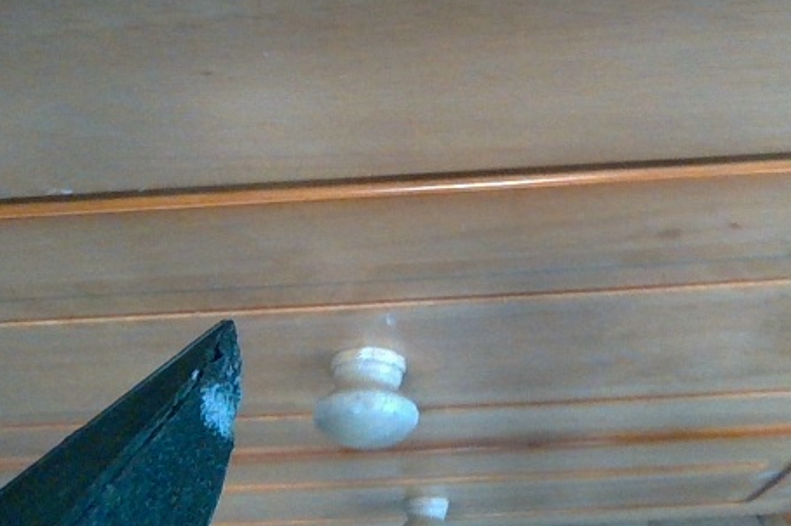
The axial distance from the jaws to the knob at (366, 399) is 38 millimeters.
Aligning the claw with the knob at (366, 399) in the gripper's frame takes 28 millimeters left and 54 millimeters down.
